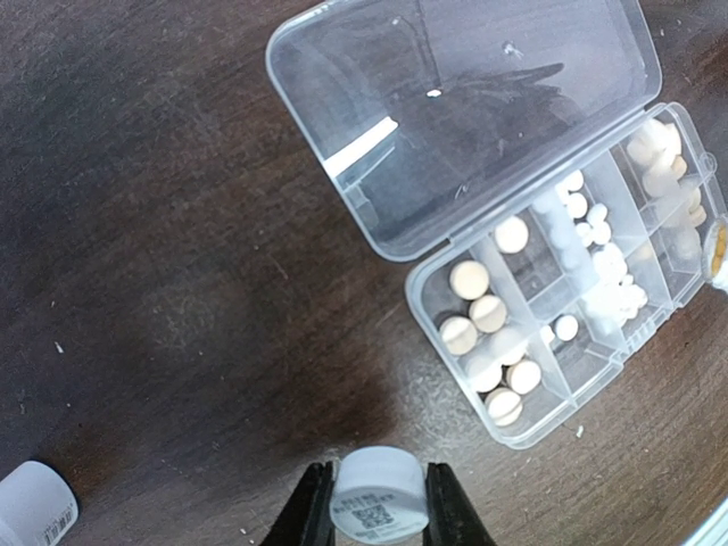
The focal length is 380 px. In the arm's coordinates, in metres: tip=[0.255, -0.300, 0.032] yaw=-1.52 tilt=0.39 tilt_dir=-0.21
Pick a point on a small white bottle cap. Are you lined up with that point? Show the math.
Small white bottle cap: pixel (378, 506)
Where the gripper would land: (377, 482)
Error right in the image: about -0.001 m
Error up in the image: about 0.004 m
Image right, in the arm's axes = (cos(yaw), sin(yaw)) = (cos(-1.52), sin(-1.52)) = (0.051, -0.999)
Image up, in the arm's axes = (-sin(yaw), cos(yaw)) = (0.999, 0.051)
Move = error right * image right + error up * image up = -0.001 * (0.051, -0.999) + 0.004 * (0.999, 0.051) = (0.004, 0.001) m
Goal = tip + move = (0.255, -0.300) + (0.004, 0.001) = (0.259, -0.299) m
Length of the move = sqrt(0.004^2 + 0.001^2) = 0.004 m
Lined up (within 0.02 m)? 0.004 < 0.02, so yes
